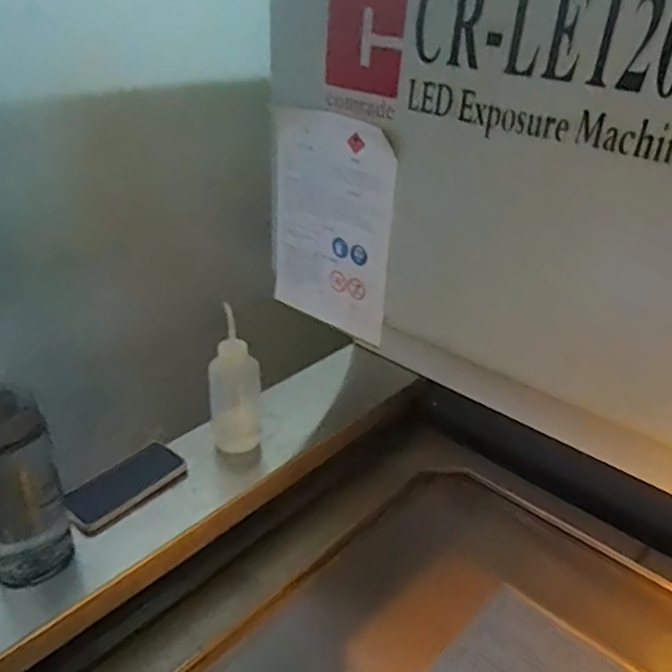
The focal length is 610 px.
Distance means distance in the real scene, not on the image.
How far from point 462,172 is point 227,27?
31.85 inches

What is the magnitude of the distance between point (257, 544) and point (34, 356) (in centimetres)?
68.6

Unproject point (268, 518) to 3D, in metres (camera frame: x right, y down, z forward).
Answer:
(-0.100, 0.269, 0.906)

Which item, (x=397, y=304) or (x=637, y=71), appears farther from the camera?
(x=397, y=304)

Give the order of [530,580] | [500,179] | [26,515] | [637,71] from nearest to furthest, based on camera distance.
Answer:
[637,71] < [500,179] < [26,515] < [530,580]

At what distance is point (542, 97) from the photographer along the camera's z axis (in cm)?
57.9

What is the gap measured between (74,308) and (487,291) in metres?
0.927

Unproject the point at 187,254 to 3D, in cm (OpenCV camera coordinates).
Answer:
(-33.6, -18.4, 138.8)

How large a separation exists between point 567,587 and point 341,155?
723 millimetres

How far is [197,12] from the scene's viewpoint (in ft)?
3.838

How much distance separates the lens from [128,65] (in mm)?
1127

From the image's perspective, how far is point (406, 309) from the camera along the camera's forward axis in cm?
77.0

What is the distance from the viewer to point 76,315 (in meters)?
1.300

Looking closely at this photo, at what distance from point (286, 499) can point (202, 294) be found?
26.78 inches

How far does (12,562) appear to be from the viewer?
70.4 centimetres

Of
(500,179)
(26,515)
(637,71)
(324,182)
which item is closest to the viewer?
(637,71)

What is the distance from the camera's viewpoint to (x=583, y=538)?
96.2cm

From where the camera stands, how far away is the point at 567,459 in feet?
3.250

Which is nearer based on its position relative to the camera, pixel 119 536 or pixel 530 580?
pixel 119 536

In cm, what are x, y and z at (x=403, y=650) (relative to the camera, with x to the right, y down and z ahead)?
(10.2, 47.8, 93.5)

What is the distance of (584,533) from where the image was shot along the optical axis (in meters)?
0.966

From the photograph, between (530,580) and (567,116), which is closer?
(567,116)

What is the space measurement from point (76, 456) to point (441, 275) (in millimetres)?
1055
